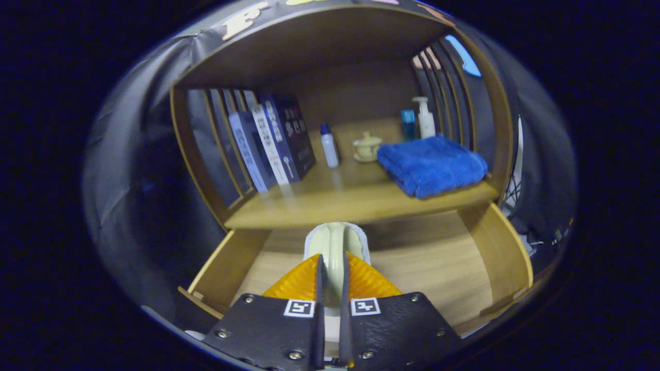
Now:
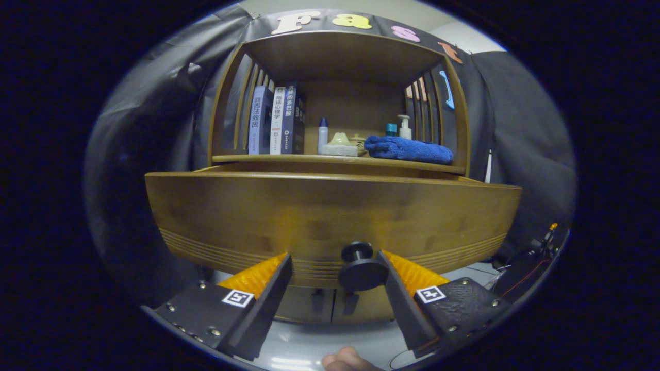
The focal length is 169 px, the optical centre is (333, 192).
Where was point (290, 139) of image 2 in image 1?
[293, 166]
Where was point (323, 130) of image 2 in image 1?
[326, 140]
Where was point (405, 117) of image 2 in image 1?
[422, 100]
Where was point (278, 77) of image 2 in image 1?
[251, 83]
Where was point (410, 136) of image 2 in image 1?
[433, 123]
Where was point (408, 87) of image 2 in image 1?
[415, 58]
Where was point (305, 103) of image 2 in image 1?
[298, 109]
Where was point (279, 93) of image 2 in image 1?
[258, 114]
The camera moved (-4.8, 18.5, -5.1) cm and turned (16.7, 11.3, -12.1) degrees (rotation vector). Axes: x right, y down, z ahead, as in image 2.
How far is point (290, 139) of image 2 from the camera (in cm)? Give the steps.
In image 1: (293, 166)
Lens distortion: too large to triangulate
Depth by eye ≈ 44.3 cm
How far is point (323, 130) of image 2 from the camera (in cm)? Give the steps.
In image 1: (326, 140)
Lens distortion: too large to triangulate
Depth by eye ≈ 49.4 cm
